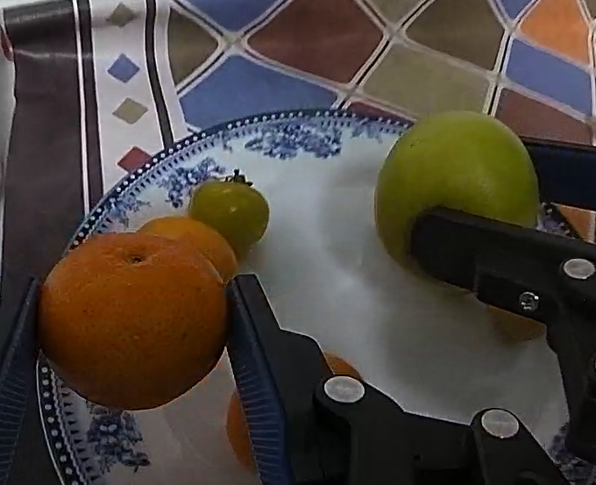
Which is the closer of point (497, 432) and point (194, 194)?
point (497, 432)

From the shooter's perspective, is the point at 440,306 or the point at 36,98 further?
the point at 36,98

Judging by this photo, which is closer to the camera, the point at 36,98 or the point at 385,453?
the point at 385,453

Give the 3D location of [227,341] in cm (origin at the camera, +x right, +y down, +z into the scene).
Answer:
(-1.4, 2.1, 11.4)

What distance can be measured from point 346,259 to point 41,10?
0.634 ft

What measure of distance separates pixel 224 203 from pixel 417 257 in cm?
7.9

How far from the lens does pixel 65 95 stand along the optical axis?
0.816ft

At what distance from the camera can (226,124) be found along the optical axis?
0.772ft

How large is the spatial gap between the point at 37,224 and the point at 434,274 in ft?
0.502

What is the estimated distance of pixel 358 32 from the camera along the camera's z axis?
0.316m

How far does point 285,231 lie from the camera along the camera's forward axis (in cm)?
21.3

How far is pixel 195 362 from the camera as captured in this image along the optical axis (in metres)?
0.103

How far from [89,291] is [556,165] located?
13.3 cm

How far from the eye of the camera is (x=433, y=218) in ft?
0.431

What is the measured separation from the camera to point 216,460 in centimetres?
15.2

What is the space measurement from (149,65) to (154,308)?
0.216m

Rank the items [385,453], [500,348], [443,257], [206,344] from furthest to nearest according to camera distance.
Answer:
[500,348] → [443,257] → [206,344] → [385,453]

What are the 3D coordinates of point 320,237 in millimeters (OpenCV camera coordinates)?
(9, -2, 215)

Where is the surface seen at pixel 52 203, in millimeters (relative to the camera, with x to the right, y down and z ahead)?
(-101, -15, 205)

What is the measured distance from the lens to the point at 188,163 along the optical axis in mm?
219

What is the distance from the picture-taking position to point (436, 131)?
0.139 metres

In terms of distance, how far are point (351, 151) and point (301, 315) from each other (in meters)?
0.085

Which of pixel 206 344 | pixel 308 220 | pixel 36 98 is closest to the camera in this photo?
pixel 206 344
